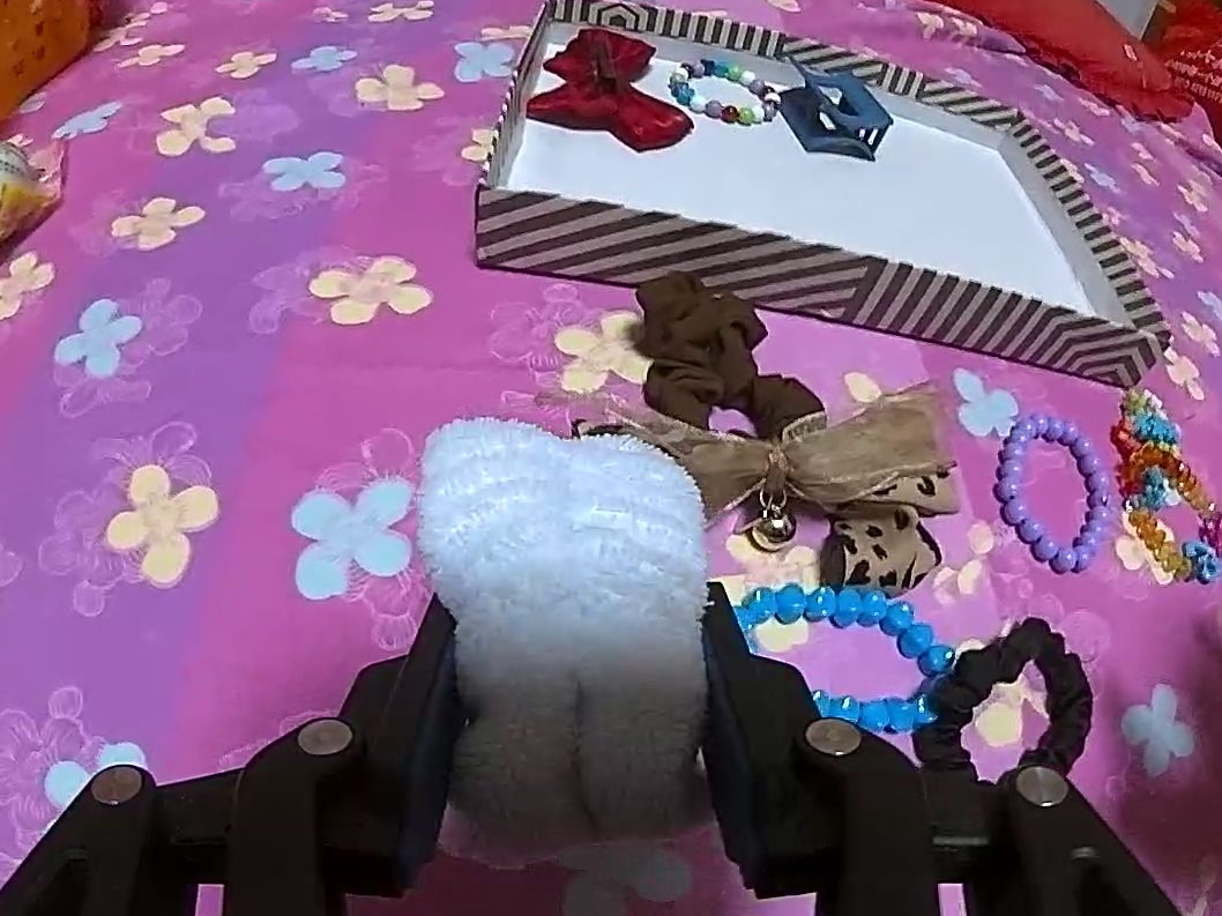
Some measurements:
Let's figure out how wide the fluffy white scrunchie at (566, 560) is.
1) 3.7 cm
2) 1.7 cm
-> 1) 3.7 cm
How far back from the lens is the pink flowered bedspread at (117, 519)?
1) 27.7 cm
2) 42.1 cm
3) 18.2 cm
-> 3) 18.2 cm
